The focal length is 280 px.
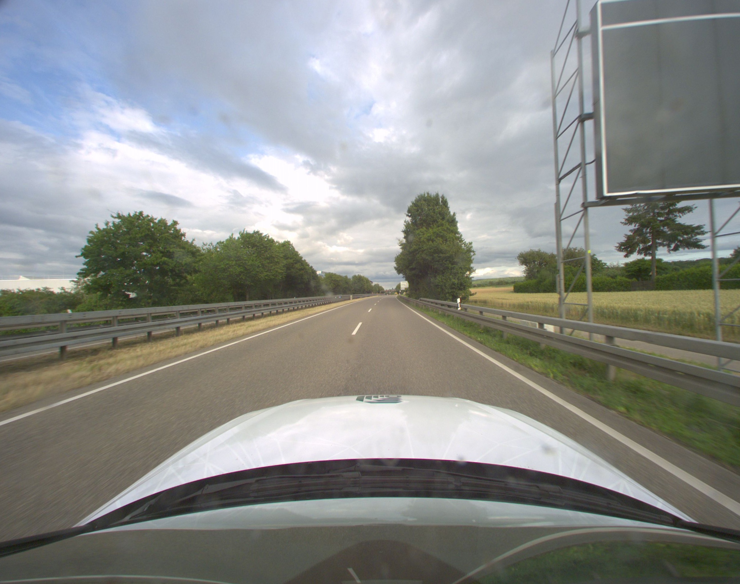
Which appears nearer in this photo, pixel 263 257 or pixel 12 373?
pixel 12 373

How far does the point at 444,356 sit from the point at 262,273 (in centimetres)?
3808

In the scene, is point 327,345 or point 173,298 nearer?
point 327,345

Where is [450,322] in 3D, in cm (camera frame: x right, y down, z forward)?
(347, 146, 1276)

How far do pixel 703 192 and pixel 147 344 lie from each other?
582 inches

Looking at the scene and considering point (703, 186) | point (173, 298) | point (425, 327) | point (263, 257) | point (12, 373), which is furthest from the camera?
point (263, 257)

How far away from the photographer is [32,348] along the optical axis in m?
6.21

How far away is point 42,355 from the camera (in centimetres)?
767

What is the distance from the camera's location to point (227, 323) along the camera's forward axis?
1515cm

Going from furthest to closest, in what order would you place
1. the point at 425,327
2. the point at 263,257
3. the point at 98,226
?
the point at 263,257
the point at 98,226
the point at 425,327

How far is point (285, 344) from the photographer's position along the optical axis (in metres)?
8.10

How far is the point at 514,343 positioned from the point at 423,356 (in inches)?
132

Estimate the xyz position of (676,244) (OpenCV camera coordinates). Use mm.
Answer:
(38827, -5841, 35662)

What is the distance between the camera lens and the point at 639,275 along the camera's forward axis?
46.1 metres

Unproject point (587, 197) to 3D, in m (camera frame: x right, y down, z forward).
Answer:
(4.06, -1.75, 5.28)

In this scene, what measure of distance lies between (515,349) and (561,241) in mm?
2853

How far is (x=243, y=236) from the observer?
127 ft

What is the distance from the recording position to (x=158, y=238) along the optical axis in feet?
84.0

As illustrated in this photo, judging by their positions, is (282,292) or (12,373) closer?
(12,373)

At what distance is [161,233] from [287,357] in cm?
2779

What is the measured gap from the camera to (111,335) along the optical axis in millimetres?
8039

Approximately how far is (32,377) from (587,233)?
37.4 feet

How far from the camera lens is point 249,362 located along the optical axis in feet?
20.2
